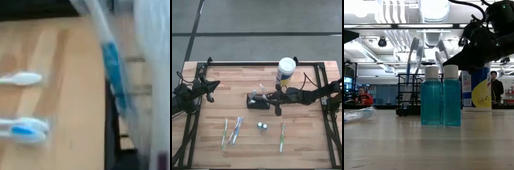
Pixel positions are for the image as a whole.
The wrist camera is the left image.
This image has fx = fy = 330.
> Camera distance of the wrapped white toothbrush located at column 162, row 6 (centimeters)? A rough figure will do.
Roughly 9 centimeters from the viewpoint.
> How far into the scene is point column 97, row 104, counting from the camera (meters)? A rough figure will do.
Approximately 0.34 meters.
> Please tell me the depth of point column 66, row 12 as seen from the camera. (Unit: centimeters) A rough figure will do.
Looks like 54 centimeters.
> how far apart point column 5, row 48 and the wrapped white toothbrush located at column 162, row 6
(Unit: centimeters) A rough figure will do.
roughly 40 centimeters
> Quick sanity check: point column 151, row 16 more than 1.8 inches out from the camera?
Yep
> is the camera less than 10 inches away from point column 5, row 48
Nope
